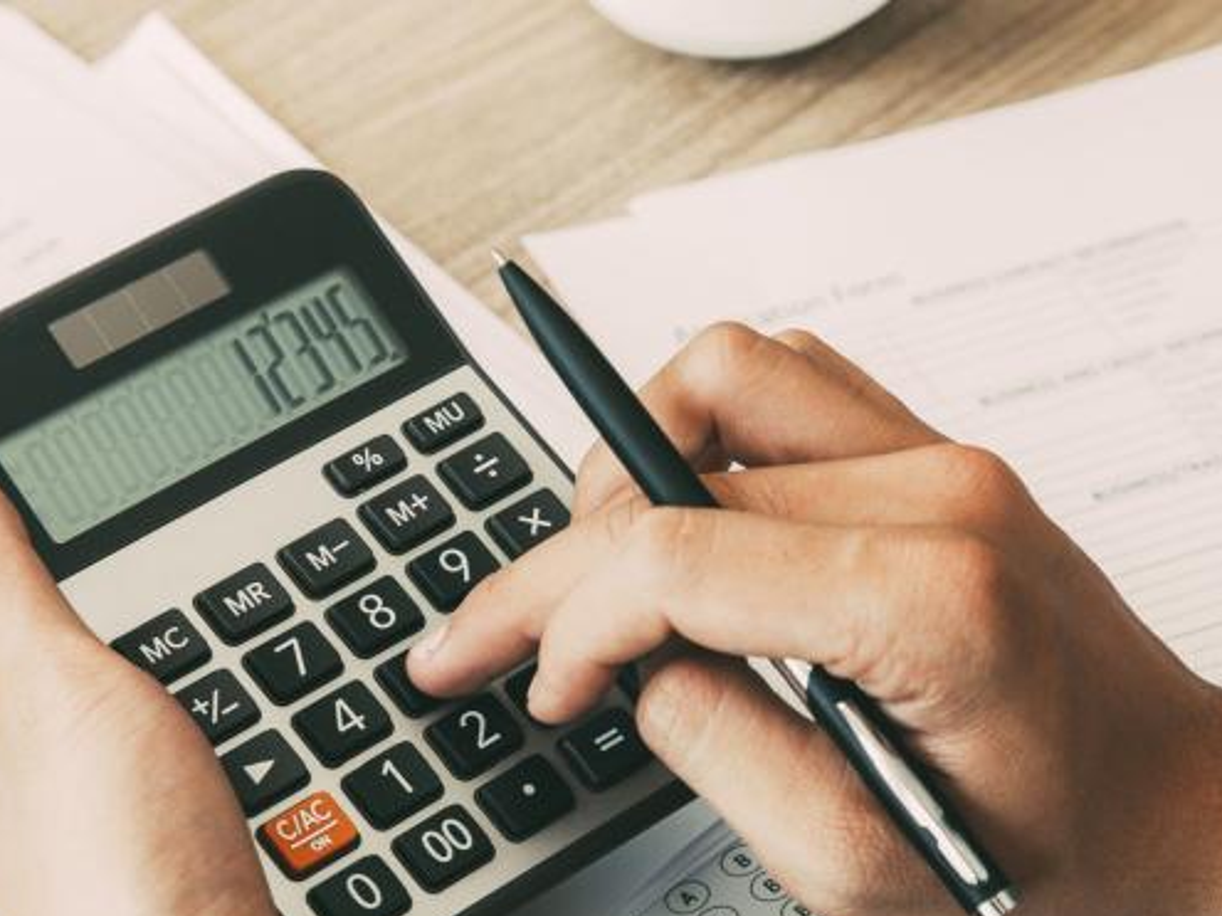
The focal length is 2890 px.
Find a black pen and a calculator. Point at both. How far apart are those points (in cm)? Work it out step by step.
Black pen: at (803, 680), depth ≈ 47.4 cm
Calculator: at (297, 556), depth ≈ 54.3 cm
Difference across the image ≈ 9.0 cm
Depth difference = 54.3 - 47.4 = 6.9 cm
Straight-line distance = √(difference across the image² + depth difference²) = √(9.0² + 6.9²) = 11.3 cm
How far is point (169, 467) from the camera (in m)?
0.548
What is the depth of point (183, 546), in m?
0.542
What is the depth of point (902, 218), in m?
0.633
